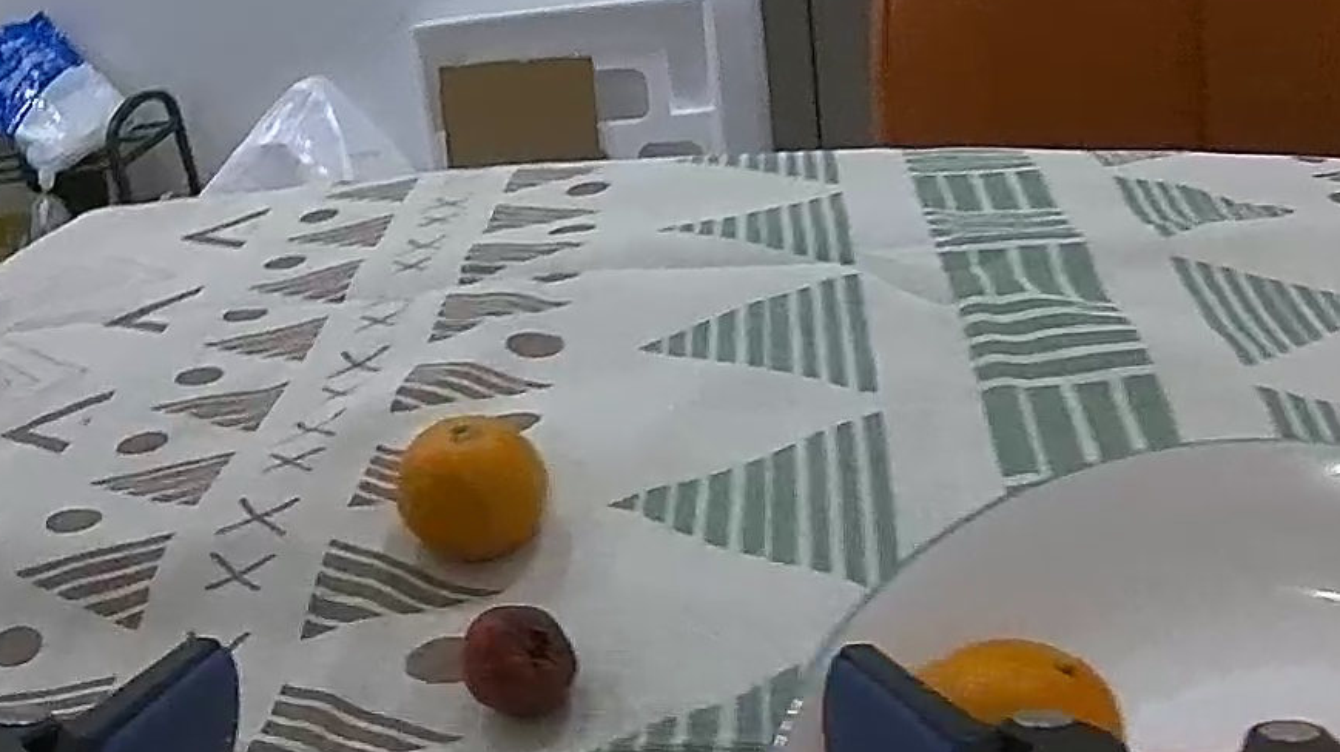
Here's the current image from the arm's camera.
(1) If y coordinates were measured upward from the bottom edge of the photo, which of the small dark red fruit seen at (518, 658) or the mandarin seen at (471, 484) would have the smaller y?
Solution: the small dark red fruit
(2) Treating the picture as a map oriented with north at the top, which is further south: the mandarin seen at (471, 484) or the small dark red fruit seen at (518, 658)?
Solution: the small dark red fruit
